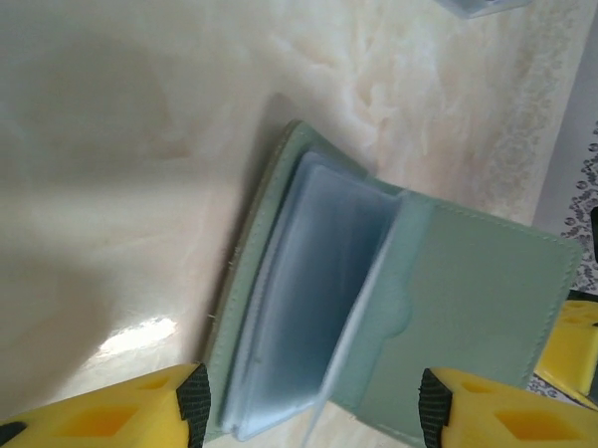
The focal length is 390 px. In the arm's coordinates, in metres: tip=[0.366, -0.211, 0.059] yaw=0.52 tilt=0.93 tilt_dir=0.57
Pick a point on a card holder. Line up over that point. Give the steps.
Card holder: pixel (468, 299)
Spot straight below the gripper: (199, 320)
Gap right in the picture: about 0.074 m
Gap up in the picture: about -0.006 m, ignoring height (the point only appears above the landing spot because of the viewpoint)
Picture right, in the arm's axes = (cos(yaw), sin(yaw)) = (cos(0.52), sin(0.52)) = (0.868, 0.497)
Picture up, in the arm's axes = (-sin(yaw), cos(yaw)) = (-0.497, 0.868)
Move = gap right * picture right + gap up * picture up = 0.074 * (0.868, 0.497) + (-0.006) * (-0.497, 0.868) = (0.067, 0.032) m
Target = tip + move = (0.366, -0.211) + (0.067, 0.032) = (0.433, -0.179) m
Distance to move = sqrt(0.067^2 + 0.032^2) = 0.074 m
Lined up before the move (within 0.02 m)? 0.074 >= 0.02, so no
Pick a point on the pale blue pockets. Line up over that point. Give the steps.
Pale blue pockets: pixel (299, 299)
Spot straight below the gripper: (199, 320)
Gap right in the picture: about 0.034 m
Gap up in the picture: about -0.005 m, ignoring height (the point only appears above the landing spot because of the viewpoint)
Picture right, in the arm's axes = (cos(yaw), sin(yaw)) = (cos(0.52), sin(0.52)) = (0.868, 0.497)
Picture up, in the arm's axes = (-sin(yaw), cos(yaw)) = (-0.497, 0.868)
Move = gap right * picture right + gap up * picture up = 0.034 * (0.868, 0.497) + (-0.005) * (-0.497, 0.868) = (0.032, 0.013) m
Target = tip + move = (0.366, -0.211) + (0.032, 0.013) = (0.398, -0.198) m
Distance to move = sqrt(0.032^2 + 0.013^2) = 0.035 m
Lined up before the move (within 0.02 m)? 0.035 >= 0.02, so no
